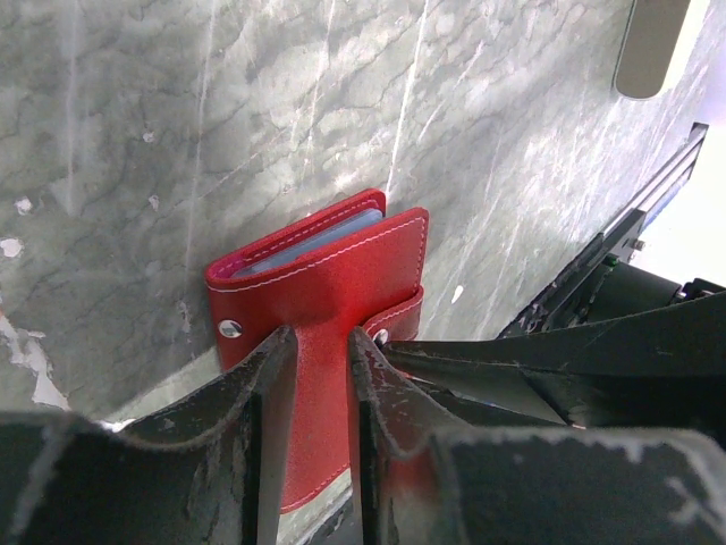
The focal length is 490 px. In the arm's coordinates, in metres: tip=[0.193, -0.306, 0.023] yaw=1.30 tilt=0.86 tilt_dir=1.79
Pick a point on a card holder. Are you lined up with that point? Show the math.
Card holder: pixel (348, 286)
Going straight down, the gripper lands at: (308, 326)
Offset right in the image ≈ 0.017 m
Offset up in the image ≈ 0.008 m
Image right, in the arm's axes = (cos(yaw), sin(yaw)) = (cos(1.30), sin(1.30)) = (0.267, 0.964)
Image up, in the arm's axes = (-sin(yaw), cos(yaw)) = (-0.964, 0.267)
Move = offset right * image right + offset up * image up = 0.017 * (0.267, 0.964) + 0.008 * (-0.964, 0.267) = (-0.003, 0.019) m
Goal = tip + move = (0.193, -0.306) + (-0.003, 0.019) = (0.190, -0.287) m
Distance to move = sqrt((-0.003)^2 + 0.019^2) = 0.019 m
Lined up (within 0.02 m)? 0.019 < 0.02, so yes
